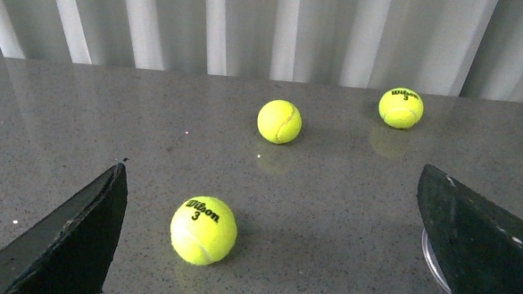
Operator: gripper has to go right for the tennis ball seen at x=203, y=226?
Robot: No.
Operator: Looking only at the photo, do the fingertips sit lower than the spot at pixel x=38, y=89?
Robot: Yes.
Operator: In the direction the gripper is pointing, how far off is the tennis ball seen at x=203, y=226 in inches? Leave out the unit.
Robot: 6.5
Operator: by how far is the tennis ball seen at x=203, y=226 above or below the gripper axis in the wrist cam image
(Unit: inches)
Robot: 8.2 down
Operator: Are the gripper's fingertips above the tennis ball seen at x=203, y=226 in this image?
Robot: Yes.
